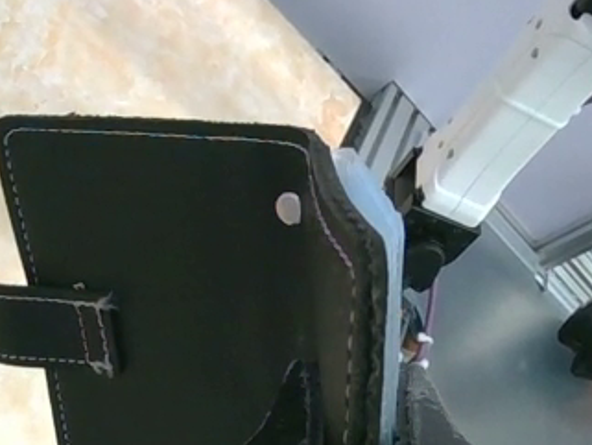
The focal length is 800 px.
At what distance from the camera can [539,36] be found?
1.647 feet

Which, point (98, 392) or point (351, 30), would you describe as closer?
point (98, 392)

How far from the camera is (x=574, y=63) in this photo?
1.614ft

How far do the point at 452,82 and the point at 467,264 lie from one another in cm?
21.3

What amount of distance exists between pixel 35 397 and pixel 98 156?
13.30 inches

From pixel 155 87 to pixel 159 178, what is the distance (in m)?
0.512

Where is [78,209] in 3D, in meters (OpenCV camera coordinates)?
(-0.051, -0.003, 0.194)

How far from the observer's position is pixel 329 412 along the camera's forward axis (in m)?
0.114

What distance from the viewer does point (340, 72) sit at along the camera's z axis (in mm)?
933

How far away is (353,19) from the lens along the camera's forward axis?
35.85 inches

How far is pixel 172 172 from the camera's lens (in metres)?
0.177

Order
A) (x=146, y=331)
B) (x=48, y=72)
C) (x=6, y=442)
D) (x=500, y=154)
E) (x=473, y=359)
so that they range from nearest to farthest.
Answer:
(x=146, y=331) < (x=6, y=442) < (x=500, y=154) < (x=48, y=72) < (x=473, y=359)

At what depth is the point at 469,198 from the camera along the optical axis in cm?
59.0

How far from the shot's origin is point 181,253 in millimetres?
183

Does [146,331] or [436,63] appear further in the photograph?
[436,63]

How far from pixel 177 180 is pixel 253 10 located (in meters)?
0.676

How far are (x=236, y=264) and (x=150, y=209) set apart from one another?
2.5 cm

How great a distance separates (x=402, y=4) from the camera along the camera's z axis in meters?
0.881

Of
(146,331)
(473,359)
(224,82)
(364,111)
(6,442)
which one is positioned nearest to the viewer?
(146,331)

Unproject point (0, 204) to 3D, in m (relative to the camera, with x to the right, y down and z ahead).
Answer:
(-0.187, -0.011, 0.529)

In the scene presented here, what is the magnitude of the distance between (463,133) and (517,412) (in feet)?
1.240

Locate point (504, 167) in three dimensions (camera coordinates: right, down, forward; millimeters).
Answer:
(150, -40, 566)

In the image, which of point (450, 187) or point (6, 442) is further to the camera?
point (450, 187)
